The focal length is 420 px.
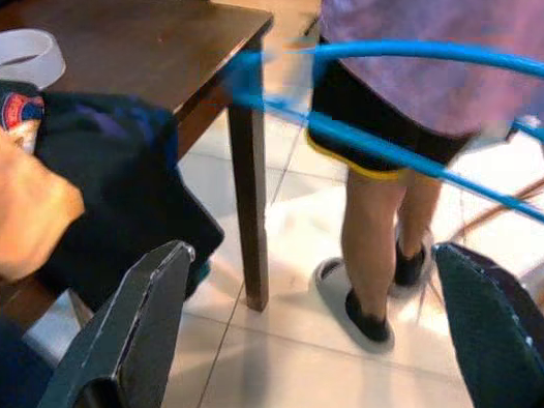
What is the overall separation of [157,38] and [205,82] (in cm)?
12.4

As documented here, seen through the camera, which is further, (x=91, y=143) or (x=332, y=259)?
(x=332, y=259)

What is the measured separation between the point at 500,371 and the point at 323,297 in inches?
40.66

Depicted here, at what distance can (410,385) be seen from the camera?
0.943 meters

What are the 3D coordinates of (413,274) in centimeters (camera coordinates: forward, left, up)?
(108.7, -36.6, -18.3)

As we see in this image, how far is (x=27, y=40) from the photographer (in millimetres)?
471

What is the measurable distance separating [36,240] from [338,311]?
887 mm

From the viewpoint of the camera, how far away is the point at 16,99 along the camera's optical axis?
37.5cm

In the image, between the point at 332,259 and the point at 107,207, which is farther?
the point at 332,259

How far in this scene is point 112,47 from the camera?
50.6cm

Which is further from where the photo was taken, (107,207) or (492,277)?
(107,207)

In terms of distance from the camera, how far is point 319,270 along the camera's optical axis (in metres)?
1.136

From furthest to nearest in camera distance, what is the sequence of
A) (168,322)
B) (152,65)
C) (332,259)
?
(332,259) → (152,65) → (168,322)

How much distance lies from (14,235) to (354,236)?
0.639 m

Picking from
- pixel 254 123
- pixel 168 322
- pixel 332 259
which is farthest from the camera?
pixel 332 259

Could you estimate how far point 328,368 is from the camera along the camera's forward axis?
963mm

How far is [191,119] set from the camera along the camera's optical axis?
1.465ft

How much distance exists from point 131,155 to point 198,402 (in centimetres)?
72.7

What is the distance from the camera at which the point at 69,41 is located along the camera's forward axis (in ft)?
1.683

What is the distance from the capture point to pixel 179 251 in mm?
100

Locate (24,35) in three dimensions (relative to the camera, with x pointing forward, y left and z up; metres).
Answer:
(0.471, 0.273, 0.186)

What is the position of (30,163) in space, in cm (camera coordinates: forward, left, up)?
(27.8, 15.7, 2.7)

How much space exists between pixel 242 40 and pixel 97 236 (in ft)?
1.030
